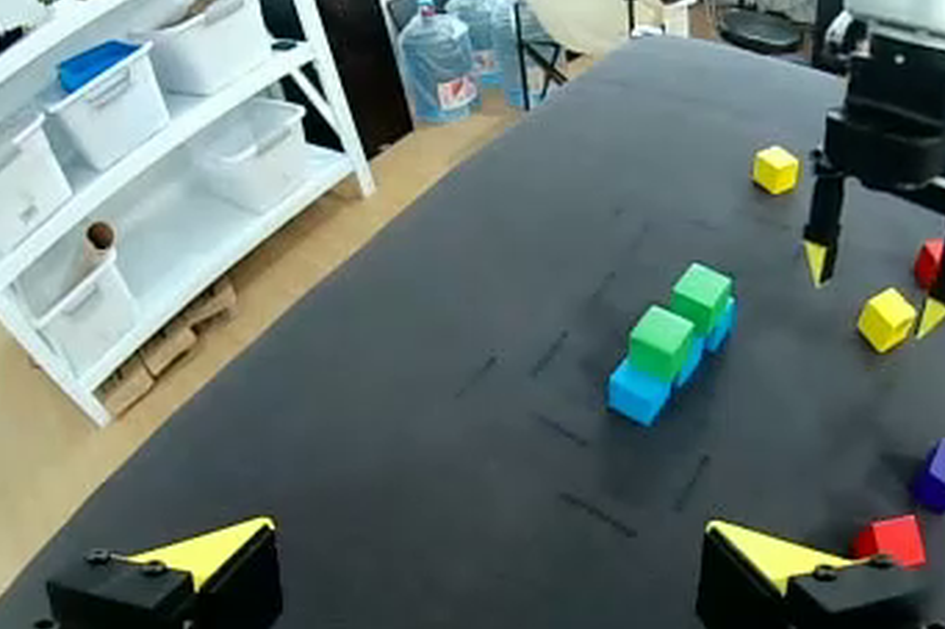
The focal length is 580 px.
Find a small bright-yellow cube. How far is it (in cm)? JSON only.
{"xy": [777, 167], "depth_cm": 47.2}
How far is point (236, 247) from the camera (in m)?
1.555
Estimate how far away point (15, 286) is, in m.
1.201
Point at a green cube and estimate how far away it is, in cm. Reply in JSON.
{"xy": [660, 339], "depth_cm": 33.0}
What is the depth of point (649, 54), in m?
0.732
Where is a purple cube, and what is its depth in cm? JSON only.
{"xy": [943, 483], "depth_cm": 25.6}
